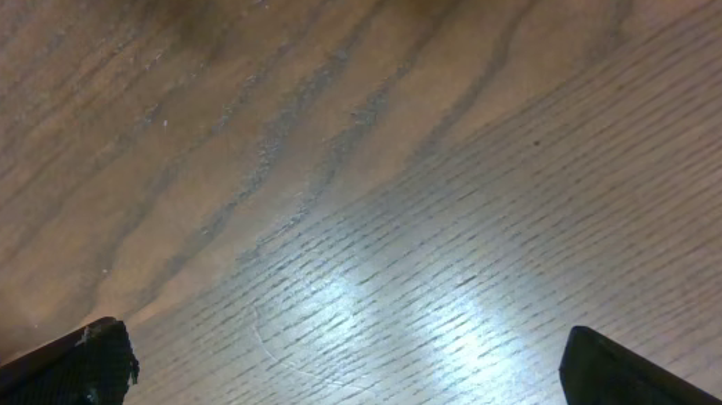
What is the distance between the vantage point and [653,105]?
15.6 cm

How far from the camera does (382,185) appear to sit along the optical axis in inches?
6.53

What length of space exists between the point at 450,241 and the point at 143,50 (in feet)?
0.426

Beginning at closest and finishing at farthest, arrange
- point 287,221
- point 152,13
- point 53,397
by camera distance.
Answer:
point 53,397
point 152,13
point 287,221

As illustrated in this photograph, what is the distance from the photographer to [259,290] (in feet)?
0.597

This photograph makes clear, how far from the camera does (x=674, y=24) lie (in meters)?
0.147

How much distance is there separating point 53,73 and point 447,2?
0.138m

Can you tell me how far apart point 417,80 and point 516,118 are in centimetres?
3.7

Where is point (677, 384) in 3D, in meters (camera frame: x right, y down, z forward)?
(0.048, 0.027, 0.070)

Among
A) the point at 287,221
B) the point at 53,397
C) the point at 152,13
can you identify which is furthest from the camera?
the point at 287,221

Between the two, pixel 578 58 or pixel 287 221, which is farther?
pixel 287 221

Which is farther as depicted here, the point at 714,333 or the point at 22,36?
the point at 714,333

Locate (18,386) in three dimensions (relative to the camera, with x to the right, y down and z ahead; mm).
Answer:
(-50, 27, 63)

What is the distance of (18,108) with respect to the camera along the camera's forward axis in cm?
15.6

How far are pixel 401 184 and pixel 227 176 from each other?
0.065 metres

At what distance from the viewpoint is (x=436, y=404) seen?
0.202m

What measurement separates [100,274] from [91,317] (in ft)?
0.074

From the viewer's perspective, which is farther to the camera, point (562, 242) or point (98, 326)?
point (562, 242)

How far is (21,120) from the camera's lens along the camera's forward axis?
15.7cm

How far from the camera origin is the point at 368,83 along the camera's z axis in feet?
0.502

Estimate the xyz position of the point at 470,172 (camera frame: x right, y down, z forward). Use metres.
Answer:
(0.039, -0.011, 0.164)

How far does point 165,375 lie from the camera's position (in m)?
0.197
